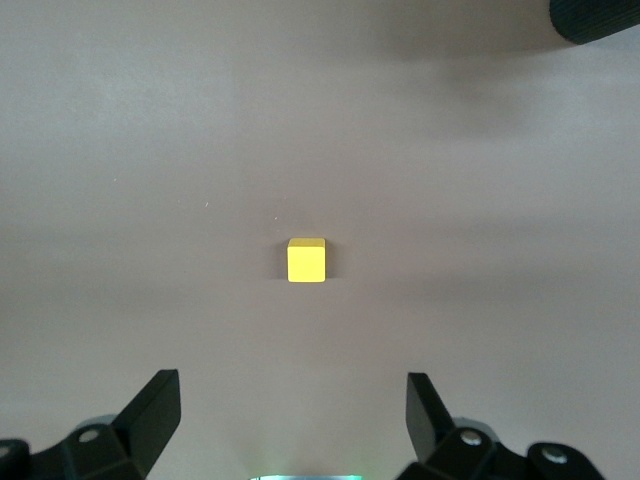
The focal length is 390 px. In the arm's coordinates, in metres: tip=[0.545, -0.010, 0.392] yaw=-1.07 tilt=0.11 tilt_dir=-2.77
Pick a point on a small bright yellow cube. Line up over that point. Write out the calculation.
Small bright yellow cube: pixel (305, 252)
Going straight down, the gripper lands at: (315, 221)
Gap right in the picture ≈ -0.013 m
Gap up in the picture ≈ -0.032 m
Picture right, in the arm's axes = (cos(yaw), sin(yaw)) = (cos(-1.07), sin(-1.07)) = (0.480, -0.877)
Picture up, in the arm's axes = (-sin(yaw), cos(yaw)) = (0.877, 0.480)
Move = gap right * picture right + gap up * picture up = -0.013 * (0.480, -0.877) + (-0.032) * (0.877, 0.480) = (-0.034, -0.004) m
Goal = tip + move = (0.545, -0.010) + (-0.034, -0.004) = (0.511, -0.014) m
Length of the move = sqrt((-0.034)^2 + (-0.004)^2) = 0.034 m
Lined up already (within 0.02 m)? 0.034 >= 0.02, so no
